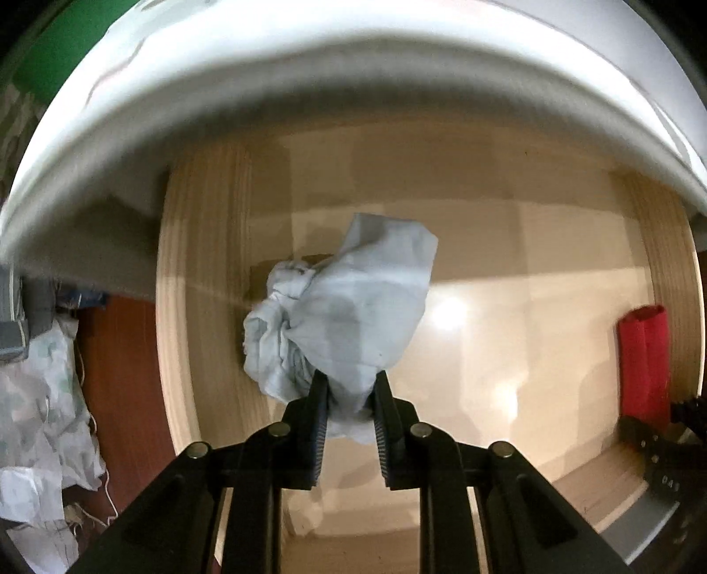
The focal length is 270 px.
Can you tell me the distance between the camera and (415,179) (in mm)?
159

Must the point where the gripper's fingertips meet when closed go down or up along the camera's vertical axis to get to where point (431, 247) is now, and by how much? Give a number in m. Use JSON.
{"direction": "up", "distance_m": 0.060}

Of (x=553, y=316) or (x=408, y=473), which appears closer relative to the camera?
(x=408, y=473)

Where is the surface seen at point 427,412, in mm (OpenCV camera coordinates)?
(47, 65, 148)

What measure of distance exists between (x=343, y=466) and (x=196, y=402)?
0.103 meters

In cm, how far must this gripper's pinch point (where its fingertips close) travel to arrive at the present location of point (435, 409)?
6.2

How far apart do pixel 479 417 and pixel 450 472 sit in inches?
4.47

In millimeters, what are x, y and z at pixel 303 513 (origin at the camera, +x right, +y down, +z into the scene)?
(-31, 143, 142)

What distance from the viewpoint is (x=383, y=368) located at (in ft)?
0.339

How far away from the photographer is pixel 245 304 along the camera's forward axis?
0.144 metres

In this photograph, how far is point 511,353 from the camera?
14.9 centimetres

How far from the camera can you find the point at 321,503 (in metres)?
0.143

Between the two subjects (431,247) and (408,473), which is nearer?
(408,473)

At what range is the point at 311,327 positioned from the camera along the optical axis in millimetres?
106

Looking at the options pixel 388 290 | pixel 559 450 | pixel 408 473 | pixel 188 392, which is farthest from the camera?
pixel 559 450

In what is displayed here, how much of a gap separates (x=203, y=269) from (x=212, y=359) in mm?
37

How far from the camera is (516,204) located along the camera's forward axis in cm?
15.6

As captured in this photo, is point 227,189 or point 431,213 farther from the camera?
point 431,213

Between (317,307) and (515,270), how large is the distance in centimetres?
13.3

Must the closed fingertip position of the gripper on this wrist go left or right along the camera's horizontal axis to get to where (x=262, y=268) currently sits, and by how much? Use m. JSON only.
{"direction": "left", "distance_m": 0.051}

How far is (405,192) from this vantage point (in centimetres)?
15.9

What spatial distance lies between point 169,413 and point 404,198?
0.548 ft

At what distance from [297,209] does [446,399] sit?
148 millimetres

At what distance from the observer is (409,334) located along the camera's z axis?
10.5cm

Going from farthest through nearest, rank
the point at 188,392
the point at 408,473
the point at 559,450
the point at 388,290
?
the point at 559,450
the point at 388,290
the point at 188,392
the point at 408,473

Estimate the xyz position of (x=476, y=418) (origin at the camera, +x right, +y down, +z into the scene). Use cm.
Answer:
(8.0, 7.3, 14.6)

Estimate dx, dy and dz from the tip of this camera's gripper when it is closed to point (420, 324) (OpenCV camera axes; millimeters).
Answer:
(41, -23, 21)
